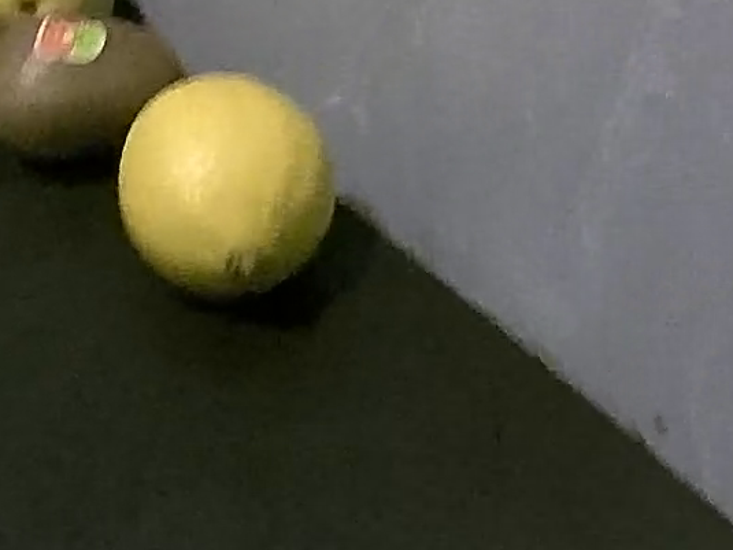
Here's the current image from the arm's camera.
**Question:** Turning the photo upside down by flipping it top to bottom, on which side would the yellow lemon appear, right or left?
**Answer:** Left

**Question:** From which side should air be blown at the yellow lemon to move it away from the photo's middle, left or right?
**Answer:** Right

